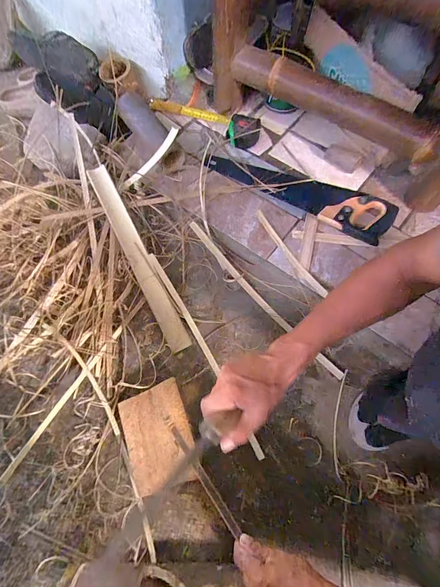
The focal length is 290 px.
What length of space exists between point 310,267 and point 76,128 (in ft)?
2.046

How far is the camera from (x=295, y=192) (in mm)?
688

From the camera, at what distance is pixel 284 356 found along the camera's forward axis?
39.6cm

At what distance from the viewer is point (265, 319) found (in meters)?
0.631

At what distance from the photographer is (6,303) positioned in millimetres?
629

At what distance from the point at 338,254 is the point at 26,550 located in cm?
78.7

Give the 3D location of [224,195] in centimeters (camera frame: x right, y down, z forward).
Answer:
(1.1, -23.2, 69.7)

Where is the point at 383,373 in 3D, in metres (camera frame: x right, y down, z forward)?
(0.320, 0.156, 0.575)

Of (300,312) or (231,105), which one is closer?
(300,312)

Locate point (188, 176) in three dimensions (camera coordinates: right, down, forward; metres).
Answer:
(-0.077, -0.283, 0.711)

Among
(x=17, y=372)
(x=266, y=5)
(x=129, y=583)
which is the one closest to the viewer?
(x=129, y=583)

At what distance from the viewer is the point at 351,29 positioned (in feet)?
2.112

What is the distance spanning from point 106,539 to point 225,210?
2.190ft

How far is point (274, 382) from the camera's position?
0.382m

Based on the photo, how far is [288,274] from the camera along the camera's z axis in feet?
2.072

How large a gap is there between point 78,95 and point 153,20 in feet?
0.850

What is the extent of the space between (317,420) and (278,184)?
519mm

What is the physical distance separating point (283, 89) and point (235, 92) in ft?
0.494

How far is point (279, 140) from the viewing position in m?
0.755

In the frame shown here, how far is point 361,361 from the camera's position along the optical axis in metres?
0.590

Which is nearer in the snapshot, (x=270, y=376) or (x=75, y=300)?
(x=270, y=376)

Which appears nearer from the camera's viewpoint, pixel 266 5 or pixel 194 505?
pixel 194 505

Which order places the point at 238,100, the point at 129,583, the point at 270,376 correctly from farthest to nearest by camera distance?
1. the point at 238,100
2. the point at 129,583
3. the point at 270,376
